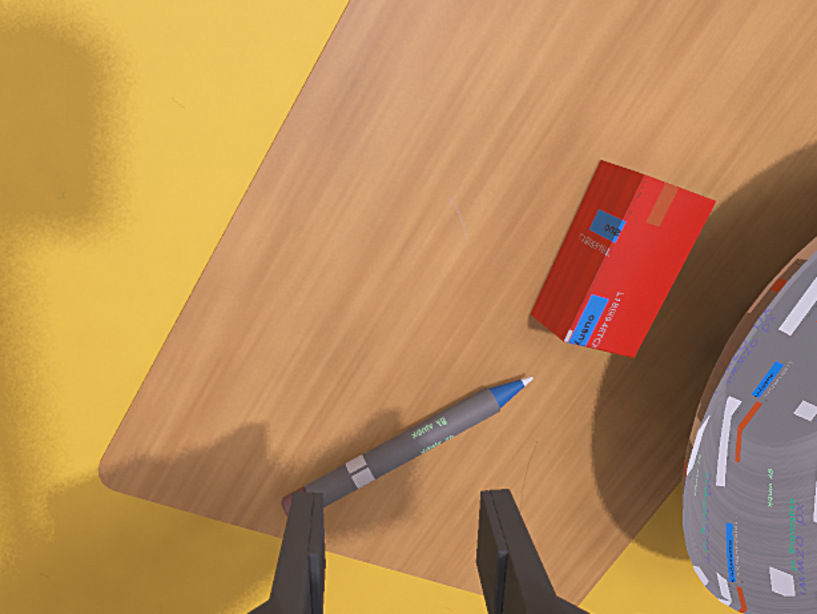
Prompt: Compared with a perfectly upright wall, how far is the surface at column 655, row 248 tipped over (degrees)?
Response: 90

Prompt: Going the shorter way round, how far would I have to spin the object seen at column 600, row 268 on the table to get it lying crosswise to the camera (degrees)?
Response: 69

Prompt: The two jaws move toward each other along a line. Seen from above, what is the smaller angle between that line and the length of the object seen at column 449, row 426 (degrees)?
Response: 23

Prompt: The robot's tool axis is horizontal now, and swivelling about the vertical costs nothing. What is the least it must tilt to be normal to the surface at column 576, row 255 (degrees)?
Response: 0

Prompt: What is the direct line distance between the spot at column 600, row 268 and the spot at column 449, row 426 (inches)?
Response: 3

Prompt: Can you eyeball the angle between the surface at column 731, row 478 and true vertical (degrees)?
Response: 54

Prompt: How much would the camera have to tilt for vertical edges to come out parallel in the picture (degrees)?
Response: 59

